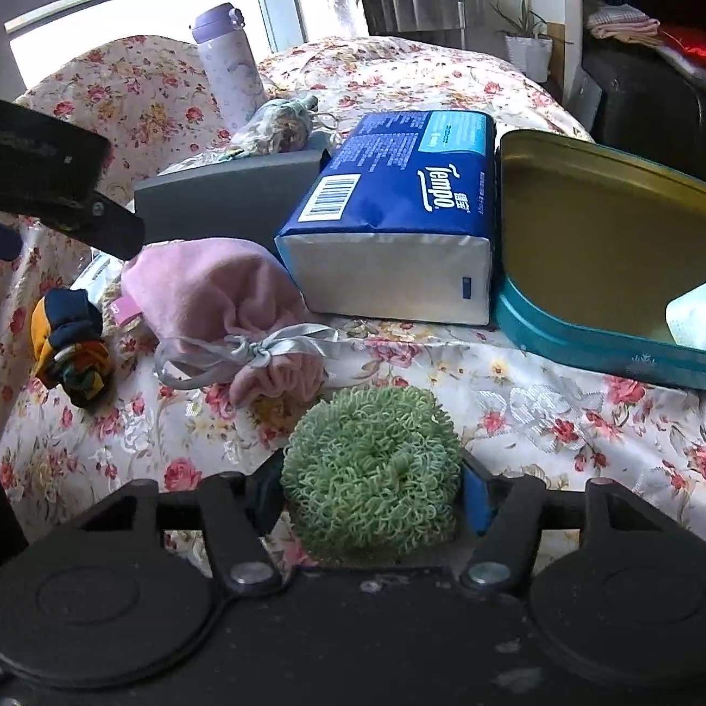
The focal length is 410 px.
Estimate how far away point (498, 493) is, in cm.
9.1
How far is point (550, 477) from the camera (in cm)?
15.1
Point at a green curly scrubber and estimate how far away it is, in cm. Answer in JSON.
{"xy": [371, 478], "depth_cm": 10.6}
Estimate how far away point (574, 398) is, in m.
0.158
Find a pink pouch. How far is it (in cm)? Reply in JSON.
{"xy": [211, 304], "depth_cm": 15.9}
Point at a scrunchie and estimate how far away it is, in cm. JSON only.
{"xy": [70, 348], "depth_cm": 18.5}
